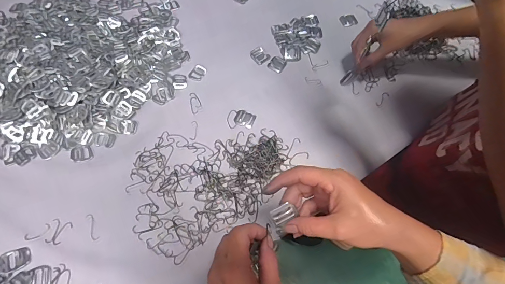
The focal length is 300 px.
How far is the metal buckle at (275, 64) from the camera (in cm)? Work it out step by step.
Edge pixels: (270, 59), (284, 68)
Real span ≈ 3.3 cm
Span in the image = √((284 − 270)² + (68 − 59)²) = 17 px
Depth = focal length × real span / span in the image = 300 × 3.3 / 17 = 58.2 cm
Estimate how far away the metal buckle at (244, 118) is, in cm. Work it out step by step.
Edge pixels: (235, 115), (253, 123)
Real span ≈ 3.6 cm
Span in the image = √((253 − 235)² + (123 − 115)²) = 20 px
Depth = focal length × real span / span in the image = 300 × 3.6 / 20 = 54.0 cm
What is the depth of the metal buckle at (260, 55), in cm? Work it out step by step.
Edge pixels: (253, 49), (266, 62)
Real span ≈ 3.7 cm
Span in the image = √((266 − 253)² + (62 − 49)²) = 18 px
Depth = focal length × real span / span in the image = 300 × 3.7 / 18 = 61.7 cm
